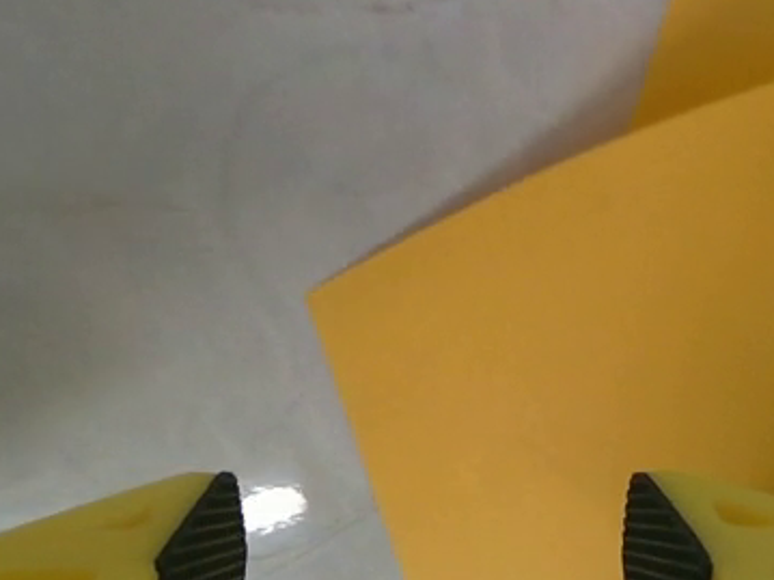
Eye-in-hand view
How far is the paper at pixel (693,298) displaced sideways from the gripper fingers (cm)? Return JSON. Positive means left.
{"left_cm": -5.0}
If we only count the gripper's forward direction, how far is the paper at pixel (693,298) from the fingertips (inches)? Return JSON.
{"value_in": 2.6}
